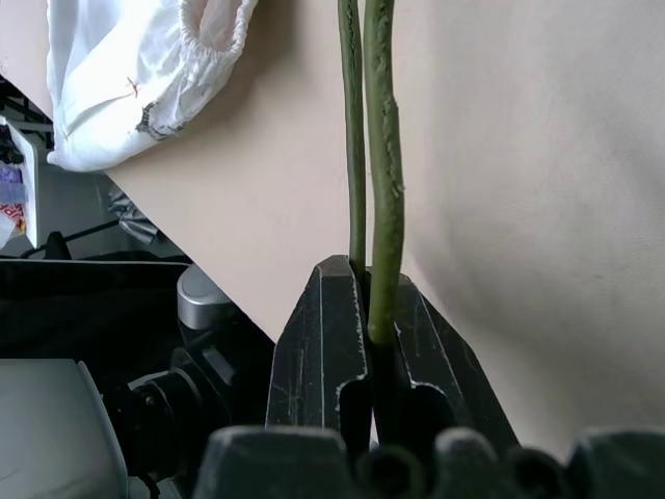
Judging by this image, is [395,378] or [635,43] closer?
[395,378]

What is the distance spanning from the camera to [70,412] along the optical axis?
0.25 m

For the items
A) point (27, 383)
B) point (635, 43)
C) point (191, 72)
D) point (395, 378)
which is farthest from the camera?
point (27, 383)

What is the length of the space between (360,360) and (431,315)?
18 millimetres

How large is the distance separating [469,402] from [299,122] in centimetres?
12.6

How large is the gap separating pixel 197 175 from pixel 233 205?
0.04 meters

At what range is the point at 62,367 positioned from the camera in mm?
277

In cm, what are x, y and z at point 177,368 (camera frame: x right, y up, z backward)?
(-12.7, -10.2, -34.7)

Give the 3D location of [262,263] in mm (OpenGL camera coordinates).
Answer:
(-30, -7, -189)

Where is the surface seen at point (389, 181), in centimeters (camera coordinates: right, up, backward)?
(0.9, 1.0, -5.8)

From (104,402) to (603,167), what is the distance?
0.31 m

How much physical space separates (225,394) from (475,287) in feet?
0.84

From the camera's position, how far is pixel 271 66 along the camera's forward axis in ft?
0.54

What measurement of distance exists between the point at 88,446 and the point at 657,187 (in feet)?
0.98

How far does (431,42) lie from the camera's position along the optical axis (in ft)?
0.40

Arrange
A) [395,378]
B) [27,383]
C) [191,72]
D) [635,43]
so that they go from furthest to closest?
[27,383]
[191,72]
[635,43]
[395,378]

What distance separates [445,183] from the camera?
0.12 meters

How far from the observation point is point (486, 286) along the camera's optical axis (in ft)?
0.38

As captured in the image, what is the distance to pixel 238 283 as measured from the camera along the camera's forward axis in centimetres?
20.4

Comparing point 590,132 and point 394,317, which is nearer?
point 394,317

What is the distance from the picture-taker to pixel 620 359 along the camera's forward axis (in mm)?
96

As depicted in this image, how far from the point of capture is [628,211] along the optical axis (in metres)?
0.09

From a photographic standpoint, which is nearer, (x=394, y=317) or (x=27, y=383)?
(x=394, y=317)
